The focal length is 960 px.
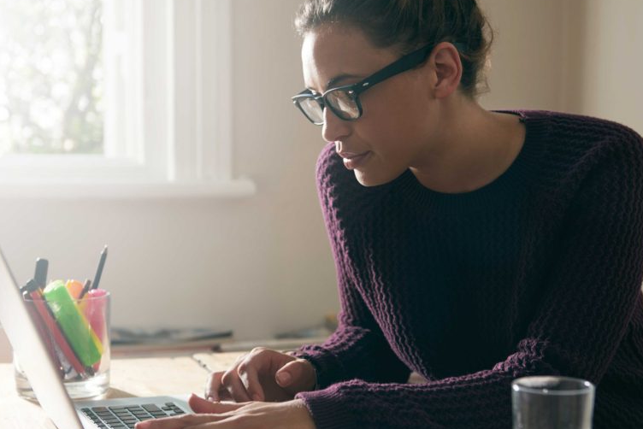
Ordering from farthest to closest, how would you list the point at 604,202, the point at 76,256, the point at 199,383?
1. the point at 76,256
2. the point at 199,383
3. the point at 604,202

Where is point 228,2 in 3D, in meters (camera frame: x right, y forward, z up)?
(-0.24, 2.54, 0.56)

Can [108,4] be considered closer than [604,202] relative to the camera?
No

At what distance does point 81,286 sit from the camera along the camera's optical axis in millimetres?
1287

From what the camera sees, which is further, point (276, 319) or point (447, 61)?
point (276, 319)

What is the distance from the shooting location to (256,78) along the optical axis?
2595 mm

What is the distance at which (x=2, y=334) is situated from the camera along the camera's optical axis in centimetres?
172

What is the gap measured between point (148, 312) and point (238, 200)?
379 millimetres

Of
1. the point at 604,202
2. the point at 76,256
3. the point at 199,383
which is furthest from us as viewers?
the point at 76,256

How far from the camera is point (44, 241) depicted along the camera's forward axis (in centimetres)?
245

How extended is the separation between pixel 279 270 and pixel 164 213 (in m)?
0.35

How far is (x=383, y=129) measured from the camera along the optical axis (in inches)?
48.6

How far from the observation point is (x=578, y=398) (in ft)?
2.22

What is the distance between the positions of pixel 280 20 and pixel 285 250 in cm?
62

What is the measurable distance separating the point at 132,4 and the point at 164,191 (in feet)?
1.69

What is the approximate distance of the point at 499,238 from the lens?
1.25 meters

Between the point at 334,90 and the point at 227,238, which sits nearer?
the point at 334,90

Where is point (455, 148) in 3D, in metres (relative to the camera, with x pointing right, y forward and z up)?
(0.18, 1.30, 0.09)

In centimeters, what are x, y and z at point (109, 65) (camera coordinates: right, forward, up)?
(-57, 261, 40)

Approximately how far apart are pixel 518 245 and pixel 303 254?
4.85ft

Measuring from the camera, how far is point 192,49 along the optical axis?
2.53 metres

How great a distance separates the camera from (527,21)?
2.80 m

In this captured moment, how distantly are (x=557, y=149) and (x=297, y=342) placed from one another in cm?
122
